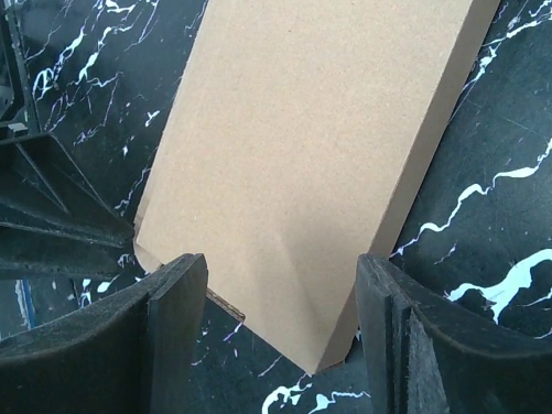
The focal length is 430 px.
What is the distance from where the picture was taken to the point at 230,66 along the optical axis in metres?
0.218

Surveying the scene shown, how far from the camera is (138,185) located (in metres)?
0.307

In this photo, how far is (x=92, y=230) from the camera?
0.804 ft

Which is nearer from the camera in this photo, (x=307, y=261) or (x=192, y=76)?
(x=307, y=261)

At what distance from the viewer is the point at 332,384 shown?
0.203 meters

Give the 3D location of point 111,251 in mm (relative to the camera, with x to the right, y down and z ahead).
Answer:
(-105, 29, 283)

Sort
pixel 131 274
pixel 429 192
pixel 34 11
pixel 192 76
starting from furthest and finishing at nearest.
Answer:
1. pixel 34 11
2. pixel 131 274
3. pixel 192 76
4. pixel 429 192

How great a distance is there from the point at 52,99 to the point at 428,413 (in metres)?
0.412

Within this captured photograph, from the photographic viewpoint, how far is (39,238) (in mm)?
263

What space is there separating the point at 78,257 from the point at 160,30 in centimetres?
16.5

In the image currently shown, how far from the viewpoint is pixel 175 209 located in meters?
0.231

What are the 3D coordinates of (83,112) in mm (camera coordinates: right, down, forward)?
(-156, -76, 361)

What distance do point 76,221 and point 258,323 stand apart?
12.2 centimetres

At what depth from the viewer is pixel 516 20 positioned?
0.170 meters

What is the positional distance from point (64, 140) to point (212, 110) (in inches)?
8.30

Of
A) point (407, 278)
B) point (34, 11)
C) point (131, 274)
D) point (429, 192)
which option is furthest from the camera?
point (34, 11)

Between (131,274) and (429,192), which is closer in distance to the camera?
(429,192)

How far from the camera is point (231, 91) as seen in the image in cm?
21.6

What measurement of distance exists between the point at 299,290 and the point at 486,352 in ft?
0.412

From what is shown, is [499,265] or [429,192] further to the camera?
[429,192]

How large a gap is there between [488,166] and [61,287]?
1.095 feet

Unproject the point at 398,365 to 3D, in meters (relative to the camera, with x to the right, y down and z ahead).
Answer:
(0.029, 0.037, 0.100)

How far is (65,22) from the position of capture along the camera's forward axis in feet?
1.300
